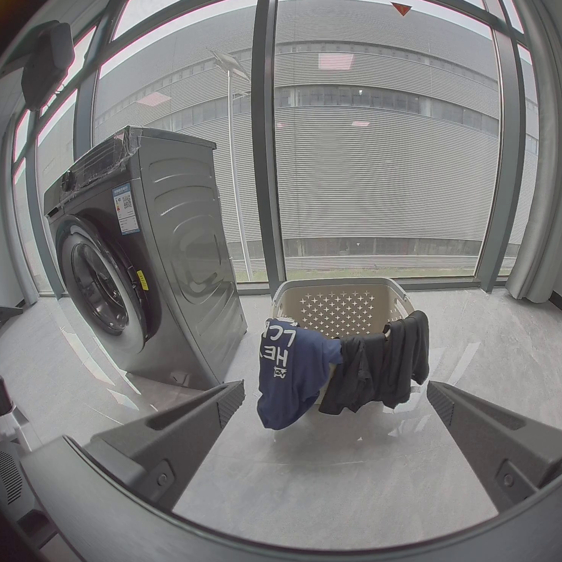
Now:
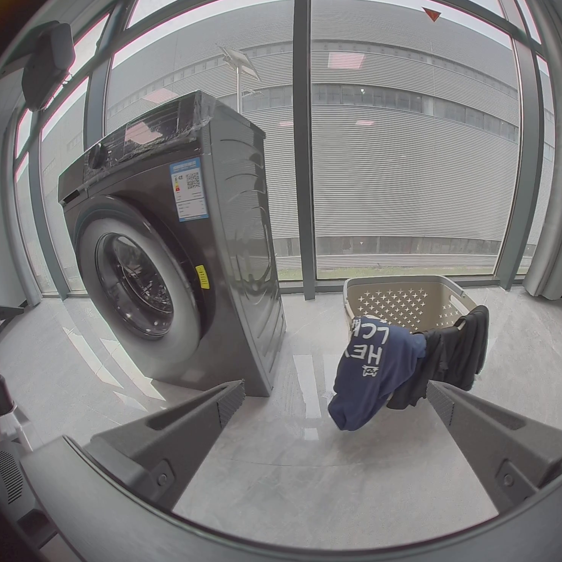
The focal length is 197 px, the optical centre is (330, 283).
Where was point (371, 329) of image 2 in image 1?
[278, 331]
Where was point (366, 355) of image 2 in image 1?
[275, 357]
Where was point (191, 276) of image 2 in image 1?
[135, 279]
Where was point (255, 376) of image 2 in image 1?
[199, 372]
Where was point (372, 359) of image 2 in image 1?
[280, 361]
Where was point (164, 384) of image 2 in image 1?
[136, 377]
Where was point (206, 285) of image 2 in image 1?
[146, 287]
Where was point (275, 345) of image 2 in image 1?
[227, 343]
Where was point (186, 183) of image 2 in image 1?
[123, 204]
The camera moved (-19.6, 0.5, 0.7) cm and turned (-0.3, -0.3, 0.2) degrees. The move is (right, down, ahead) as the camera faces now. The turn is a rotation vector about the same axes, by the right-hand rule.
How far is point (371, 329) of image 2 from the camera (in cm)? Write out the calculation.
Match in image 1: (278, 331)
Lens distortion: small
With the camera's turn undone = (278, 331) rotated by (0.3, 0.3, -0.2) degrees = (279, 330)
Shift in x = 279 - 371 = -92 px
Pixels from centre = 279 - 330 = -51 px
Depth = (focal length · move right - pixels from centre · move ahead) / shift = (197 · (-19.6) - (-51) · 0.7) / (-92) = (-3861.2 - (-35.7)) / (-92) = -3825.5 / (-92) = 41.6 cm
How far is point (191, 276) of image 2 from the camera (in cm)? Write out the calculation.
Match in image 1: (135, 279)
Lens distortion: too large to triangulate
Depth ≈ 35.3 cm
